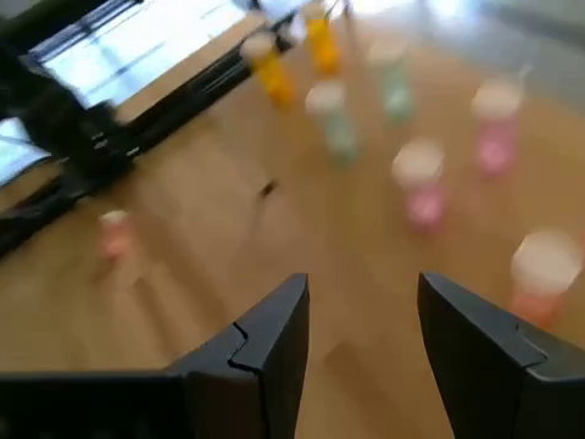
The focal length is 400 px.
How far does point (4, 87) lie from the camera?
1.766ft

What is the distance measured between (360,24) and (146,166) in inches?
15.99

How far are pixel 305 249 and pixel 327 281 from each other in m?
0.05

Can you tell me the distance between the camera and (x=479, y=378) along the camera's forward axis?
0.07 meters

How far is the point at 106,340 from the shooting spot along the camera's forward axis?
496 millimetres

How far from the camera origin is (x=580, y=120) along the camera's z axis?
0.26 meters

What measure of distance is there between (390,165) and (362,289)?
0.16 meters

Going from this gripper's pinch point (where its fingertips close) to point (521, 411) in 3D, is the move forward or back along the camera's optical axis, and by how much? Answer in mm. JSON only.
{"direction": "back", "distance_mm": 52}

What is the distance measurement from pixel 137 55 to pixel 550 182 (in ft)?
9.68

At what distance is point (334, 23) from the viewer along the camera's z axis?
0.43m

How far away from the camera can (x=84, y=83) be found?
275.1 centimetres

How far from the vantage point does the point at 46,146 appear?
1.999 feet

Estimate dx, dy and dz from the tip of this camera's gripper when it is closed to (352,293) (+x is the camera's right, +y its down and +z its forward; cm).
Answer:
(4.3, 6.0, 30.9)

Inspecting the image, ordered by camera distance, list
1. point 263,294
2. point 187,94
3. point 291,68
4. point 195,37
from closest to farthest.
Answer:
point 291,68
point 263,294
point 187,94
point 195,37

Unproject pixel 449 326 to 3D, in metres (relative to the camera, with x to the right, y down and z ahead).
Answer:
(0.033, 0.023, 0.080)

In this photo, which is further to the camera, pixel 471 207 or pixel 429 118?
pixel 429 118

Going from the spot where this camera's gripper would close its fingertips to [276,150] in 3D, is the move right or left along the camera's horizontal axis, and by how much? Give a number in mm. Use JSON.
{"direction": "left", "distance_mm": 35}

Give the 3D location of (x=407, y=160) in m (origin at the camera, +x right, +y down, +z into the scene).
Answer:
(0.066, -0.034, 0.220)

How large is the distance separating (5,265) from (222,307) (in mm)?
397

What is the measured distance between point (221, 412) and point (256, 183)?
0.51m

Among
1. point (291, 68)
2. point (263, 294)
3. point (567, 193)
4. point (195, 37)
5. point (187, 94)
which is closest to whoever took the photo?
point (567, 193)

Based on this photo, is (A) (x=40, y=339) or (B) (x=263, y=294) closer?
(B) (x=263, y=294)

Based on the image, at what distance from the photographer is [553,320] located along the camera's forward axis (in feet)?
0.67

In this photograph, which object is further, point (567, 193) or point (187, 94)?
point (187, 94)

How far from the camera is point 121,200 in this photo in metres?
0.63

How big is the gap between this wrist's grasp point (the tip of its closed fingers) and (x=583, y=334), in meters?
0.17

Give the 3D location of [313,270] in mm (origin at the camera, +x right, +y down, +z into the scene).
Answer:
(25, 57, 447)
